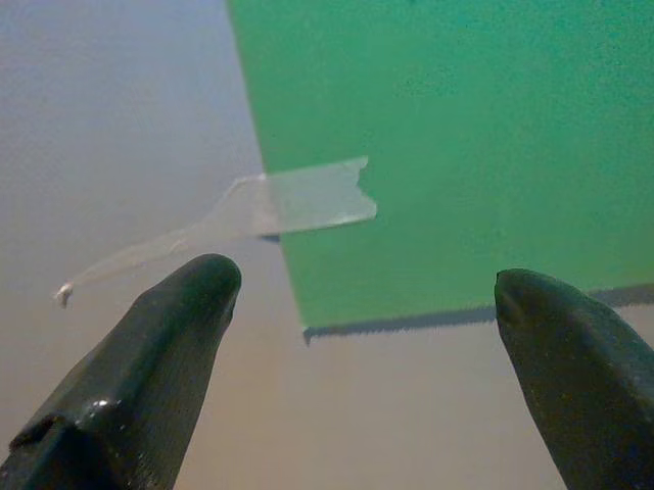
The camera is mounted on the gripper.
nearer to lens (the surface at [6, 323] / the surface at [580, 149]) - the surface at [580, 149]
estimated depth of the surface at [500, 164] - 27.1 cm
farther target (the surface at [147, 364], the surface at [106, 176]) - the surface at [106, 176]
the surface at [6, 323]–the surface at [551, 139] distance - 42.4 cm
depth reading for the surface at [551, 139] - 26.4 cm
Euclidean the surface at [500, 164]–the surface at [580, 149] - 5.3 cm
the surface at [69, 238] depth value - 29.2 cm
